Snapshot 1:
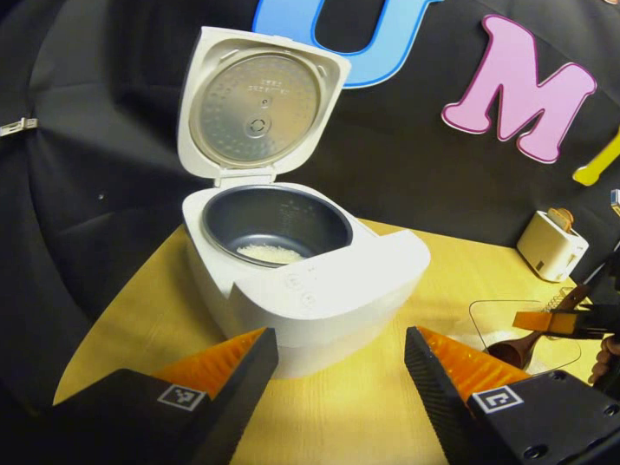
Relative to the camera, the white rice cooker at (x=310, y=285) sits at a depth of 22 centimeters.
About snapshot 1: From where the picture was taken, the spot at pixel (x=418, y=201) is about 63 centimeters away.
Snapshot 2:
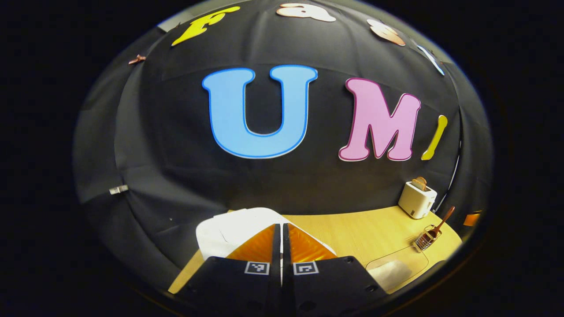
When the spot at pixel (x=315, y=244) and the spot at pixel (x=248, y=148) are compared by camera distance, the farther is the spot at pixel (x=248, y=148).
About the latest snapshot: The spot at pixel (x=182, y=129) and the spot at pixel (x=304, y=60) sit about 45 centimeters from each other.
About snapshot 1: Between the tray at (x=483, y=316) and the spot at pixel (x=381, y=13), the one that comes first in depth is the spot at pixel (x=381, y=13).
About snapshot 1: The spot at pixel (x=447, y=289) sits 52 centimeters from the camera.
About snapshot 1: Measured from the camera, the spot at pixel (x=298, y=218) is 47 centimeters away.
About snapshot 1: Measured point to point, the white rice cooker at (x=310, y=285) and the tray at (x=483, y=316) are 44 centimeters apart.
